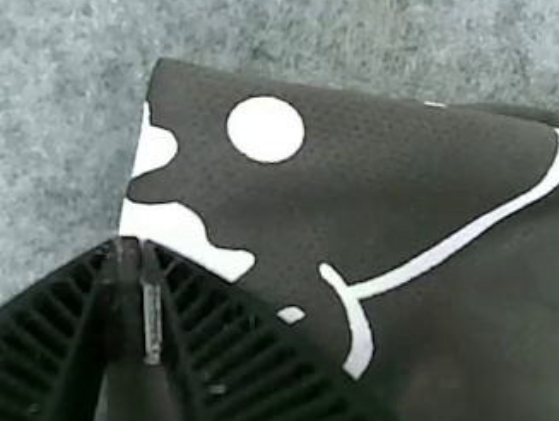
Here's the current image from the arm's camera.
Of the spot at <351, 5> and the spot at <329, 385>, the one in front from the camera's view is the spot at <329, 385>.
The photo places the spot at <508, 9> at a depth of 159 mm.
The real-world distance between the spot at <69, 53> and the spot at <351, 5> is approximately 56 mm.
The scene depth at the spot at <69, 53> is 141 mm.
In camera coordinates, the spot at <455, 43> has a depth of 159 mm.
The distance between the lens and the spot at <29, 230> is 143 mm.
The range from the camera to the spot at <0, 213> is 141 mm.
